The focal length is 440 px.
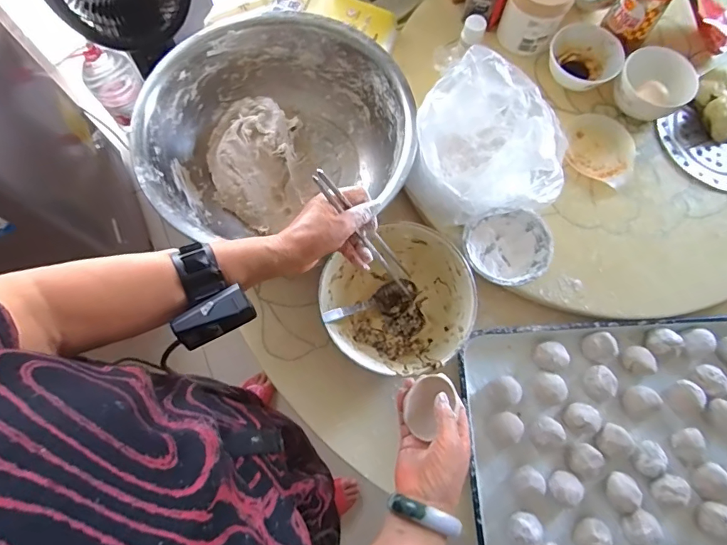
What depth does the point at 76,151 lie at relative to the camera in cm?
148.3

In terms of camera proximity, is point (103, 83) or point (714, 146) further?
point (103, 83)

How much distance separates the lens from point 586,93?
28.51 inches

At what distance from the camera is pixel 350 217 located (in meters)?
0.46

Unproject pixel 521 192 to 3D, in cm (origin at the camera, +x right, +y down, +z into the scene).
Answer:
(18.9, -9.5, 52.6)

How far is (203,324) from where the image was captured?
0.39 m

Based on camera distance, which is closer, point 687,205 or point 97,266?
point 97,266

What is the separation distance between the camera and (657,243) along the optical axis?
25.66 inches

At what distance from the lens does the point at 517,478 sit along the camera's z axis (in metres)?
0.56

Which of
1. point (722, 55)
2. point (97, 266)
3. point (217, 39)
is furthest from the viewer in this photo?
point (722, 55)

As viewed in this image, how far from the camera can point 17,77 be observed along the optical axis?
1273mm

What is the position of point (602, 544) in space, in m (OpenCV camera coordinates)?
(0.293, 0.333, 0.540)

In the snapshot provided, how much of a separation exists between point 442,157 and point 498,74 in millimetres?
133

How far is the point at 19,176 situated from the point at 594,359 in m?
1.75

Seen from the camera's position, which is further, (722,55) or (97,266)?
(722,55)

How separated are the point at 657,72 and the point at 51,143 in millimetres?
1662

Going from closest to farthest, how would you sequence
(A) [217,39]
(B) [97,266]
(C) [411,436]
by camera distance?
(B) [97,266]
(C) [411,436]
(A) [217,39]

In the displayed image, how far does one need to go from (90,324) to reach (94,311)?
0.040 feet

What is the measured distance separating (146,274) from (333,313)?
244 mm

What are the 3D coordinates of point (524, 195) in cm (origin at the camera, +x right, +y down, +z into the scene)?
(19.1, -9.1, 52.3)

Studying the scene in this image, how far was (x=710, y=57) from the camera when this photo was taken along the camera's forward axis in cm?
74.4

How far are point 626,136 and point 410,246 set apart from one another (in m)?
0.39

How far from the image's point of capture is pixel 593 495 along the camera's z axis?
0.59 meters
